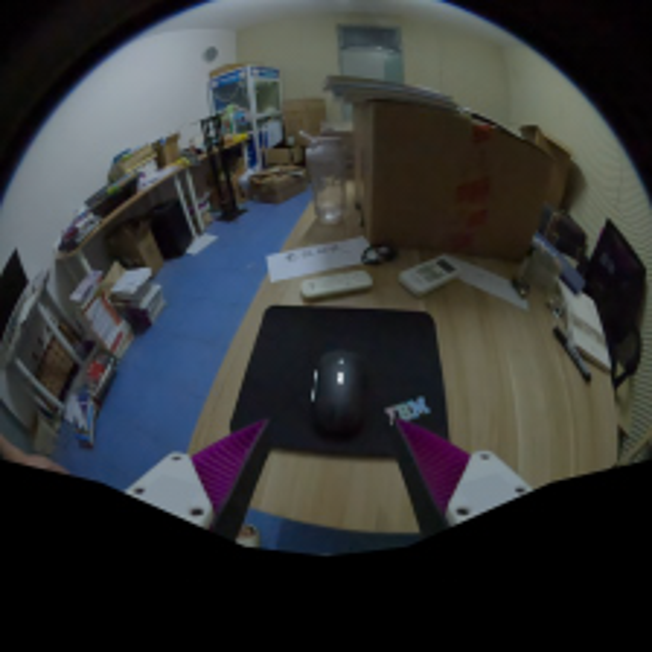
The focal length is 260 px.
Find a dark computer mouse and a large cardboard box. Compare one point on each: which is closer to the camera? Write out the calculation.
Dark computer mouse: pixel (342, 379), depth ≈ 27.4 cm
Large cardboard box: pixel (426, 179), depth ≈ 37.3 cm
Depths: 27.4 < 37.3
Closer to the camera: dark computer mouse
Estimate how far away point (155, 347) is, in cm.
124.5
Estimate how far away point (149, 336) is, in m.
1.307
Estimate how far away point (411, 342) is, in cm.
34.2
